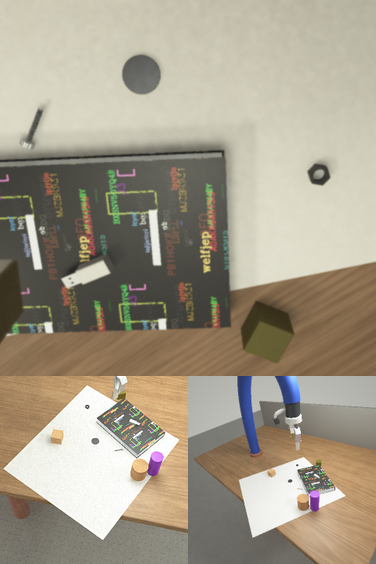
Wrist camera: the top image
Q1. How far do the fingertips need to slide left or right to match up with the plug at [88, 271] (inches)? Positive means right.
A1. -3.2

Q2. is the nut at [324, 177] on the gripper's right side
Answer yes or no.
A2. yes

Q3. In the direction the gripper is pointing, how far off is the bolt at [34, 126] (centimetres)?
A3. 17.6

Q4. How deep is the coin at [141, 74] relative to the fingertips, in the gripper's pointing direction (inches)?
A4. 7.1

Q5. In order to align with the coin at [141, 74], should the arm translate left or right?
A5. left

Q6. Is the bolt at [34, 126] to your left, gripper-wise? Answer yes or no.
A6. yes

